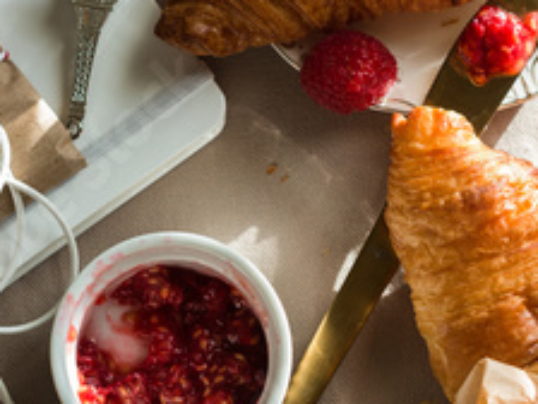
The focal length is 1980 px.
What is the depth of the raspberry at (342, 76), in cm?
58.8
